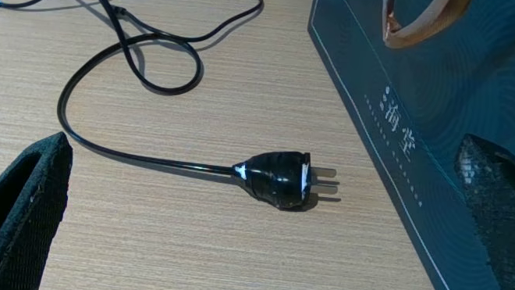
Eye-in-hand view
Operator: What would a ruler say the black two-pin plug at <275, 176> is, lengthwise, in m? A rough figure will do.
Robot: 0.05 metres
